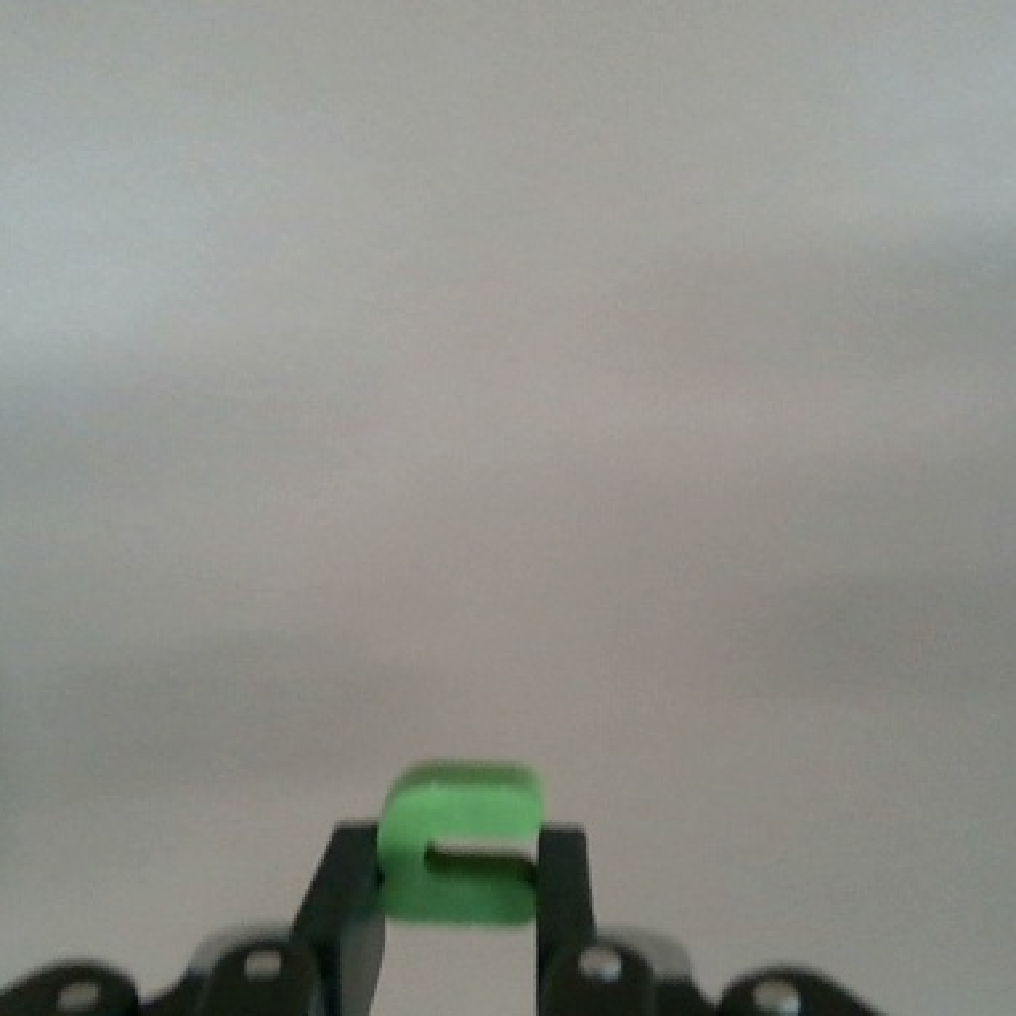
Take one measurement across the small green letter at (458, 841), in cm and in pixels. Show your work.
Real size ≈ 2.3 cm
Edges: (455, 925), (462, 763)
Size in the image = √((462 − 455)² + (925 − 763)²) = 162 px
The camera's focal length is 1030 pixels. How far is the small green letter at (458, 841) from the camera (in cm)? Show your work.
Depth = focal length × real size / size in the image = 1030 × 2.3 / 162 = 14.6 cm
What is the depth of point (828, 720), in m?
0.276
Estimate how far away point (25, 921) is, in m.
0.305
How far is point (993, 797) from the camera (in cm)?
27.9
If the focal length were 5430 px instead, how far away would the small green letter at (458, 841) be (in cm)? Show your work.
Depth = focal length × real size / size in the image = 5430 × 2.3 / 162 = 77.1 cm
